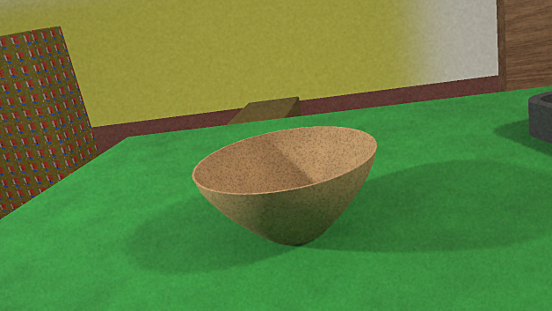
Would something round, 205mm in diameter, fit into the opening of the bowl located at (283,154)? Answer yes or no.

No

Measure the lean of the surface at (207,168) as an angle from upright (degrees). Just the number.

19

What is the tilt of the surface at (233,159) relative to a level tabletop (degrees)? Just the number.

65

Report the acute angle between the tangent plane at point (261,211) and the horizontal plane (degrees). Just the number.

62

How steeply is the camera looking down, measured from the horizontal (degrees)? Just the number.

18

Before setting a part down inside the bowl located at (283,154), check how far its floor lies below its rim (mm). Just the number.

48

